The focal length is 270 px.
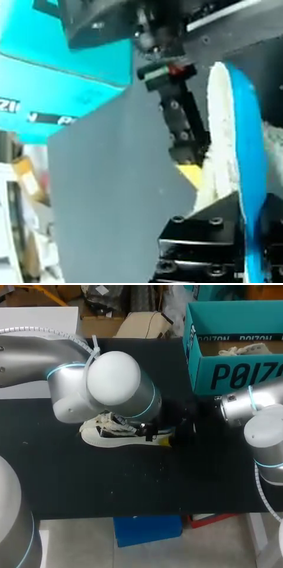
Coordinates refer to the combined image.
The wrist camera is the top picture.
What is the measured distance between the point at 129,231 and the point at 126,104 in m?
0.138

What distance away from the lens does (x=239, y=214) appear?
0.095 metres

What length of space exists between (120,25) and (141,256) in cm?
25.1

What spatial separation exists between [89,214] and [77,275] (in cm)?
14.5

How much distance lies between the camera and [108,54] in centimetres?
28.3

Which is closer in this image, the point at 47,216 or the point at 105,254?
the point at 105,254

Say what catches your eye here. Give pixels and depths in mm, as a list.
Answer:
- blue-edged insole (246, 155): 99 mm

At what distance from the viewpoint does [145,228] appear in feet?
0.892

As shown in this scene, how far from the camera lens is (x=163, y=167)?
9.87 inches

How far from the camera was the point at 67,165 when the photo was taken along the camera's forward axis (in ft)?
1.406

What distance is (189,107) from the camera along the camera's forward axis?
0.172 metres

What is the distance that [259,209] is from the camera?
0.321 ft

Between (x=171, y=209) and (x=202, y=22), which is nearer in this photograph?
(x=202, y=22)

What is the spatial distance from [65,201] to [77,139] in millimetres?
114

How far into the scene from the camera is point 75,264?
42.6 centimetres

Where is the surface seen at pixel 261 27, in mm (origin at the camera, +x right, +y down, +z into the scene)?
(48, -47, 98)

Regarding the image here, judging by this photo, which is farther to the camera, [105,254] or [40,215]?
[40,215]

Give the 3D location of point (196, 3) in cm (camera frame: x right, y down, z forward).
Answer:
(1.8, -5.1, 9.0)
